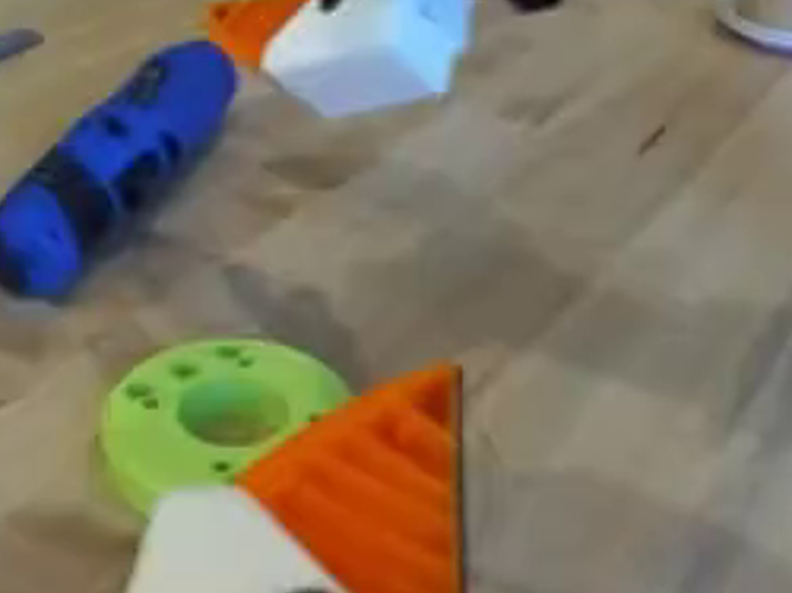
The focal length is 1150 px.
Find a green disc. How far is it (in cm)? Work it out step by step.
Position in the image: (213, 397)
Endpoints: (104, 462), (311, 358)
Span in pixels = sqrt((311 - 104)^2 + (462 - 358)^2) = 232 px
Physical span ≈ 8.4 cm
Distance = focal length * physical span / span in pixels = 1150 * 8.4 / 232 = 41.6 cm
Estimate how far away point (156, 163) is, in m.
0.51
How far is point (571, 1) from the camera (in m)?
0.82
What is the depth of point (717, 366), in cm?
49.0
